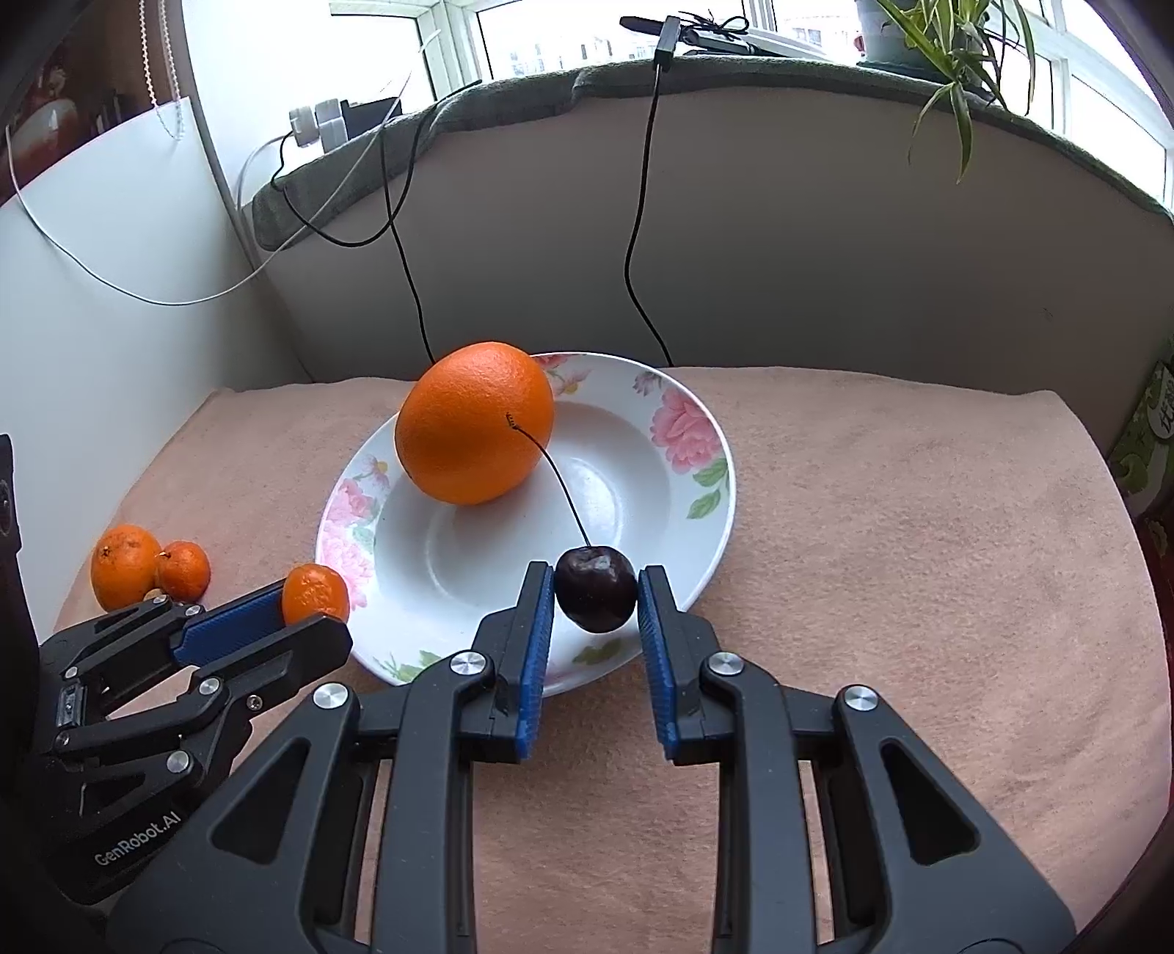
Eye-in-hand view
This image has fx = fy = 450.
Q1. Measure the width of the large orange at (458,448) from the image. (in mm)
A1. A gripper closing on the large orange at (458,448) needs an opening of about 61 mm.

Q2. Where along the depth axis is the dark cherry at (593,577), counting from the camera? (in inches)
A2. Looking through the camera, the dark cherry at (593,577) is about 4.5 in away.

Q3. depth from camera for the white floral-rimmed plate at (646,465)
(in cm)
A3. The depth of the white floral-rimmed plate at (646,465) is 19.5 cm.

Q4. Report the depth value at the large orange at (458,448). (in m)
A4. Seen from the camera, the large orange at (458,448) lies at a depth of 0.171 m.

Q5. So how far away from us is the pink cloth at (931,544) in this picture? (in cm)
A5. Relative to the camera, the pink cloth at (931,544) sits at a depth of 15.2 cm.

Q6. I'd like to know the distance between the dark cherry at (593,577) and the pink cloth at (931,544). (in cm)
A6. Measured in 3D, the distance from the dark cherry at (593,577) to the pink cloth at (931,544) is 15.1 cm.

